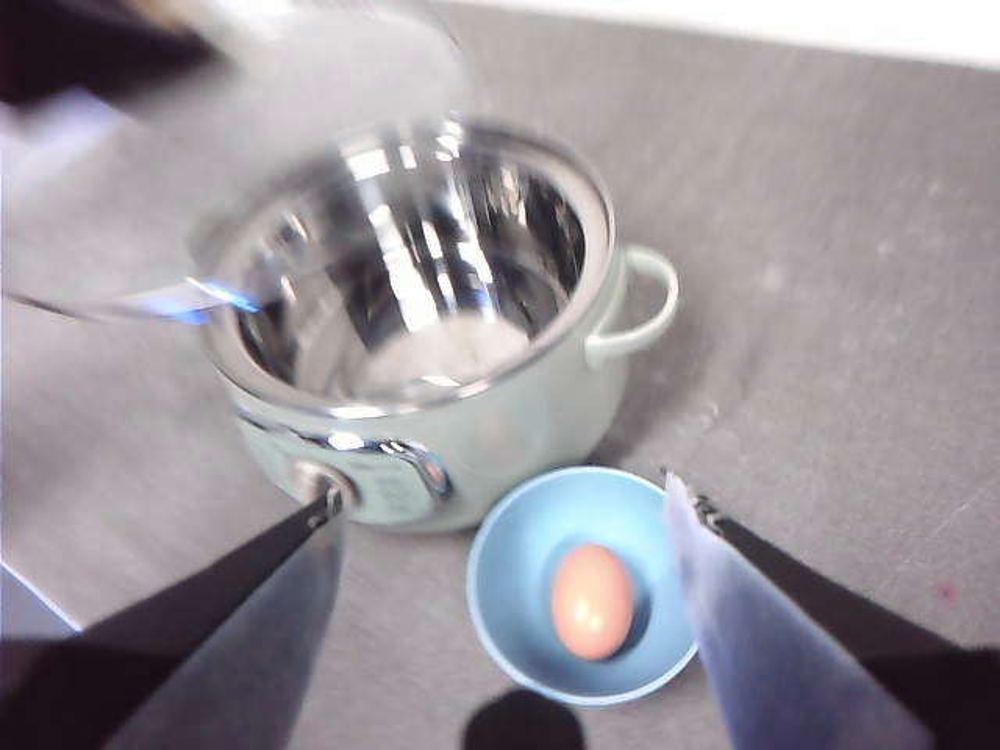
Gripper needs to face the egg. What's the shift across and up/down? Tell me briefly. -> 4.1 centimeters right and 16.0 centimeters down, then it's aligned.
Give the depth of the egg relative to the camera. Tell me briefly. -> The egg sits about 35.1 centimeters away.
